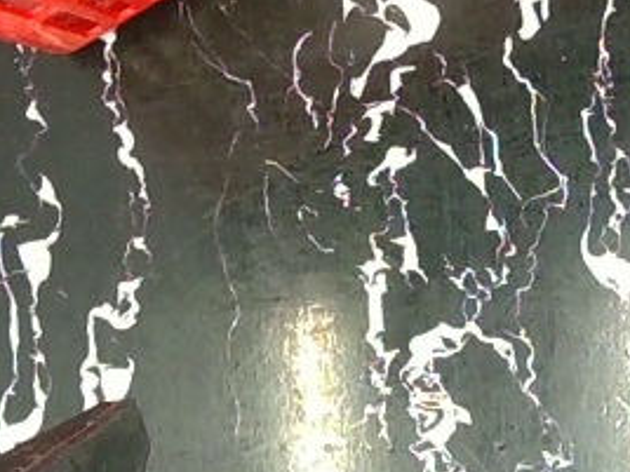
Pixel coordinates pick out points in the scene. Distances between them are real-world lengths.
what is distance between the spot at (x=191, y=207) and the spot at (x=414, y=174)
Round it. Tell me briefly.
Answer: They're about 10 cm apart.
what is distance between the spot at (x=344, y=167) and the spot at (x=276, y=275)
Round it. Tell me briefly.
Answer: They're about 5 cm apart.
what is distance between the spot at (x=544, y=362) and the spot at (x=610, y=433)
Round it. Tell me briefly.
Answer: They're about 4 cm apart.
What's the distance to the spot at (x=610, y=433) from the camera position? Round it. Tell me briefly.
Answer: About 37 cm.
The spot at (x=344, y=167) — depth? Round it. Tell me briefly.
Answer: It's roughly 39 cm from the lens.
